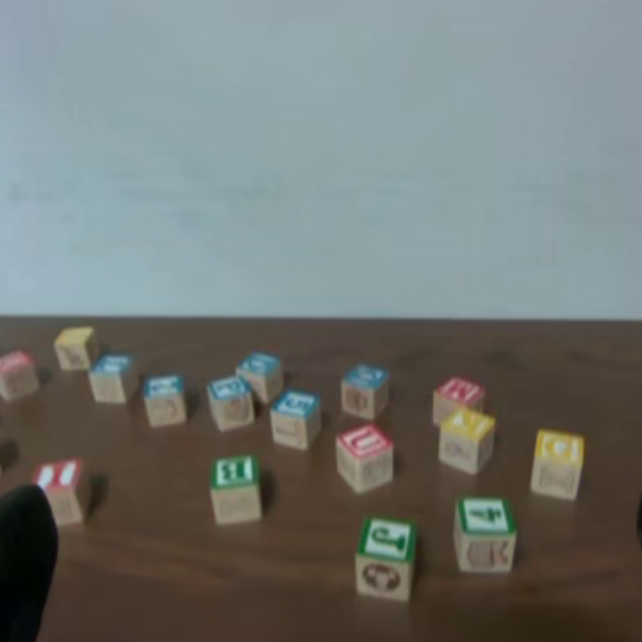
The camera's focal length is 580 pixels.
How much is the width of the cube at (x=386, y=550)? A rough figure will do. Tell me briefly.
Looks like 3 cm.
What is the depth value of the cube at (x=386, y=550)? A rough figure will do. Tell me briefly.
Estimated at 32 cm.
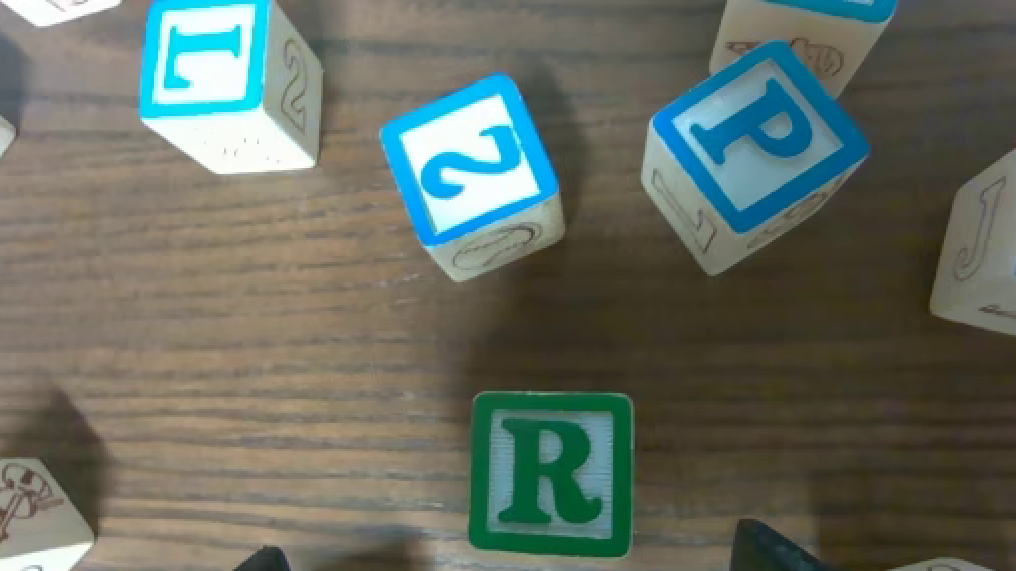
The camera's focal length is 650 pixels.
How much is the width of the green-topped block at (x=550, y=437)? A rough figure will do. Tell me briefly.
Looks like 3 cm.
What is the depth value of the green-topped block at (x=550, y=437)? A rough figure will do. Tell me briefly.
Estimated at 12 cm.
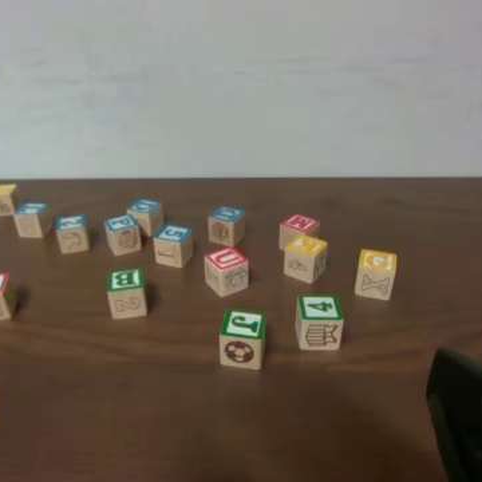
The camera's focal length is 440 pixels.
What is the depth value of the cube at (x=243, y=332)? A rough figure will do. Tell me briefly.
Estimated at 31 cm.
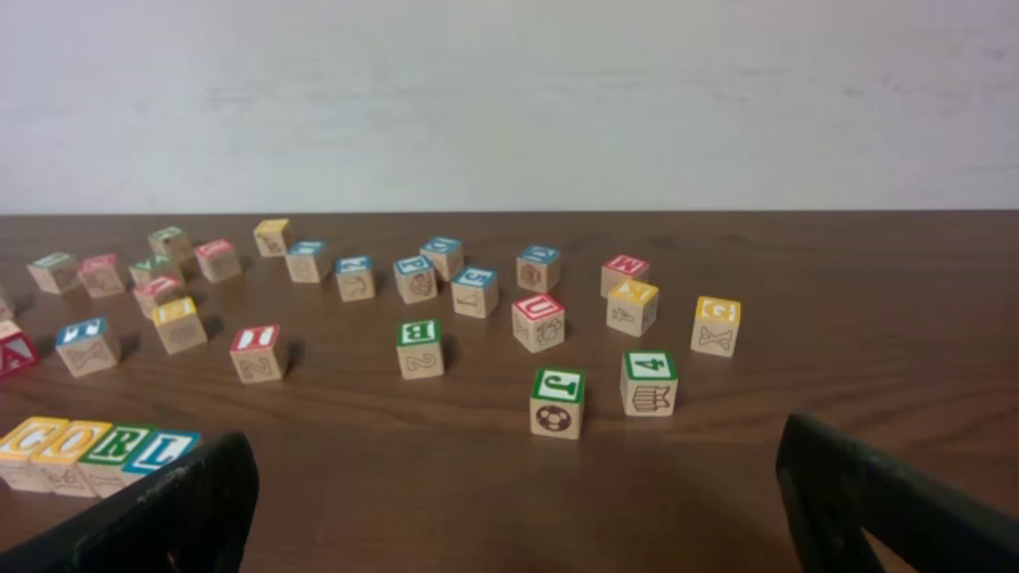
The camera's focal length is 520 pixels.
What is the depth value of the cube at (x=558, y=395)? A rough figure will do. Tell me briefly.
Estimated at 31 cm.
